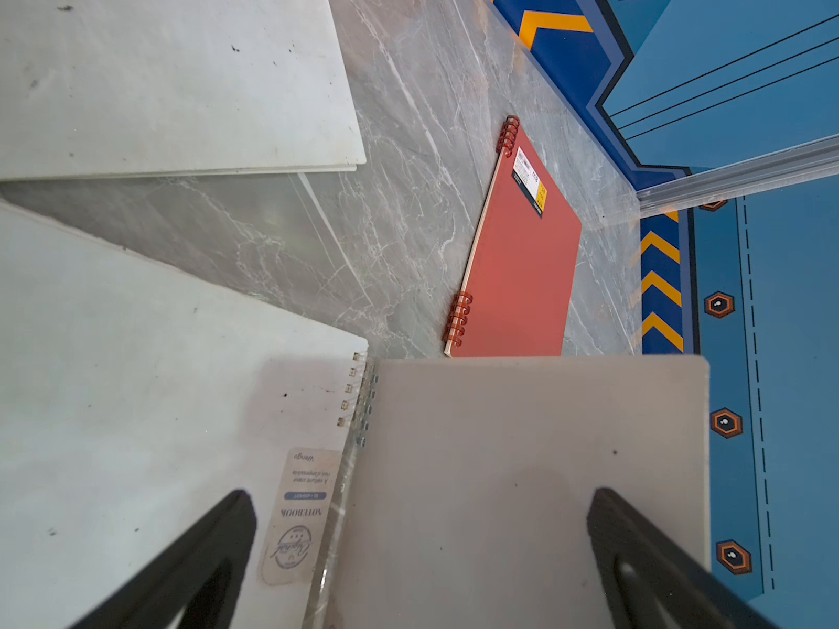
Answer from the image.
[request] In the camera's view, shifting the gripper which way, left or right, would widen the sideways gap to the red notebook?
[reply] left
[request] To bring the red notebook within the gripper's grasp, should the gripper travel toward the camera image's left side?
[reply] no
